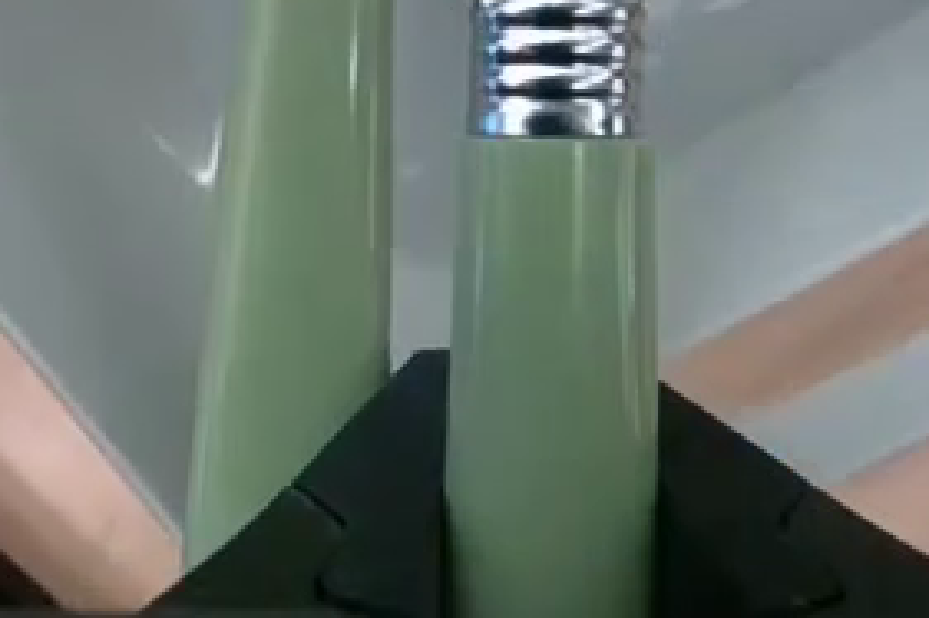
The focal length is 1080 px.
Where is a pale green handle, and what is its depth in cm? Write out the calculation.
Pixel: (295, 342)
Endpoints: (230, 112), (388, 125)
Apparent size = √((388 − 230)² + (125 − 112)²) = 159 px
Physical size ≈ 1.5 cm
Distance = focal length × physical size ÷ apparent size = 1080 × 1.5 ÷ 159 = 10.2 cm
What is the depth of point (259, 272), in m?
0.10
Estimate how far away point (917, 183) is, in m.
0.18
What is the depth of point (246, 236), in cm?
10.0
